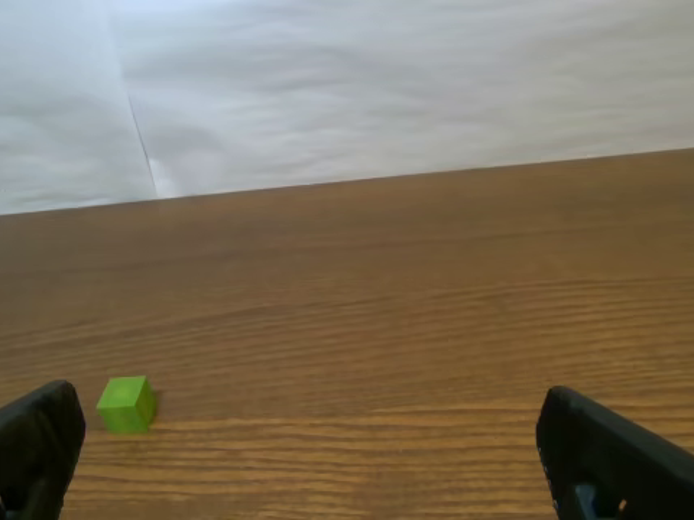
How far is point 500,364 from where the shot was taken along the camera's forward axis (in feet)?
1.124

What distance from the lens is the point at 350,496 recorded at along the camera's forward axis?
0.264 metres

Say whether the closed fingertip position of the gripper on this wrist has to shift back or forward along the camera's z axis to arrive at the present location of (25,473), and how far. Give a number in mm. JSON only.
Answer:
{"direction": "back", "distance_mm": 23}

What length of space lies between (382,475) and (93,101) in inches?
21.82

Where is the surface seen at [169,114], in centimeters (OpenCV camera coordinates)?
(-22.5, -18.4, 58.4)

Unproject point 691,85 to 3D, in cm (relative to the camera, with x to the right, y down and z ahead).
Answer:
(41.6, -21.1, 60.9)

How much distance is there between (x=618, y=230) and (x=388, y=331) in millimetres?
269

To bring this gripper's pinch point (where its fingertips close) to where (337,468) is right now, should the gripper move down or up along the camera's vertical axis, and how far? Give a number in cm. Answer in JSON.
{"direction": "down", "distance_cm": 9.2}

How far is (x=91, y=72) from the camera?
21.70 inches

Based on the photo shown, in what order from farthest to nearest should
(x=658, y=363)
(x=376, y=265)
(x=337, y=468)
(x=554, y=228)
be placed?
(x=554, y=228) > (x=376, y=265) > (x=658, y=363) > (x=337, y=468)

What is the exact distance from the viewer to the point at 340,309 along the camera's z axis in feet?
1.345

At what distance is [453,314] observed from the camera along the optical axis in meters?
0.395

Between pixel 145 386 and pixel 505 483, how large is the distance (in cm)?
23.5

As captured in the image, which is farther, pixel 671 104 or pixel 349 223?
pixel 671 104

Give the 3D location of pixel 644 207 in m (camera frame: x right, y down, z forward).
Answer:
(0.310, -0.055, 0.522)

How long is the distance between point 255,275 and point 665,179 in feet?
1.583

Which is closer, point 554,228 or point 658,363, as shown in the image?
point 658,363

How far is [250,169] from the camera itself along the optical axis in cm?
63.0

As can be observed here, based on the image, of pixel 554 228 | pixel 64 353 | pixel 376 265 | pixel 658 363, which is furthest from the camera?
pixel 554 228

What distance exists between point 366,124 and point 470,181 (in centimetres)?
15.0

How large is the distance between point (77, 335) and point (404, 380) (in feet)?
0.941

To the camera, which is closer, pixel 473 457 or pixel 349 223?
pixel 473 457

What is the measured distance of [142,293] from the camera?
44.8 cm

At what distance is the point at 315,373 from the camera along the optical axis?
34.7 centimetres

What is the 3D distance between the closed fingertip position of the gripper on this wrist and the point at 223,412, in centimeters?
24.6

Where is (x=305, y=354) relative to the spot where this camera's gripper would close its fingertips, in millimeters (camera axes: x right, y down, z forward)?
(-24, 42, 266)

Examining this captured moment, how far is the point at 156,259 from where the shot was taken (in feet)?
1.651
